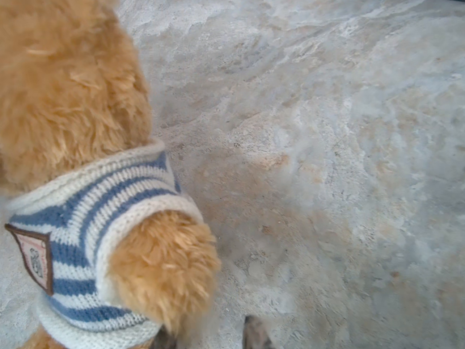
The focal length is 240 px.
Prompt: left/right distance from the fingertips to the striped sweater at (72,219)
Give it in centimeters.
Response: Probably 5.7 cm left.

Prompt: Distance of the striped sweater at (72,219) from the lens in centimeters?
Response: About 10.8 cm.

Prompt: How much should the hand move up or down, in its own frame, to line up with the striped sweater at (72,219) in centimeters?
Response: The striped sweater at (72,219) is 2.9 cm up.

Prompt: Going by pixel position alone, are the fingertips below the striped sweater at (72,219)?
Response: Yes.

